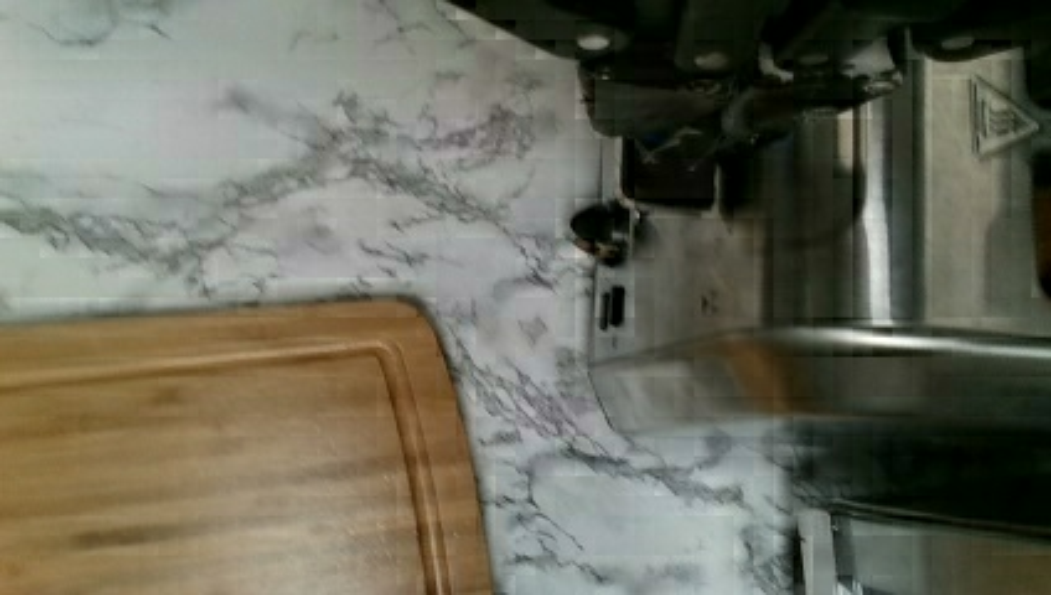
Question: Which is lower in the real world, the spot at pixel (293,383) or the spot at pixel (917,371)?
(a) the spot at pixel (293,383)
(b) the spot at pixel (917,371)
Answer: (a) the spot at pixel (293,383)

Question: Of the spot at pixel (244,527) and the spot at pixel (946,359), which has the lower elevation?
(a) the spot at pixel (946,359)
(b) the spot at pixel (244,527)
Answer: (b) the spot at pixel (244,527)

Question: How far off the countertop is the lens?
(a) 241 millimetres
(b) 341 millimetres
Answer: (b) 341 millimetres

